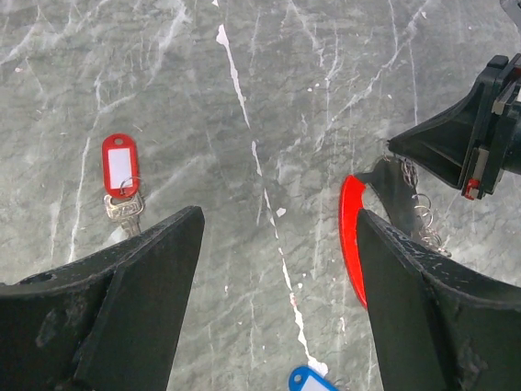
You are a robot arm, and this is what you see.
Ignoring left-right and up-down, how far ahead of the fingers along the tool axis is the red-headed key located at x=120, y=164?
(A) 0.12 m
(B) 0.09 m
Answer: B
Relative to my gripper, is the red-headed key located at x=120, y=164 on the left or the right?
(A) right
(B) left
Answer: B
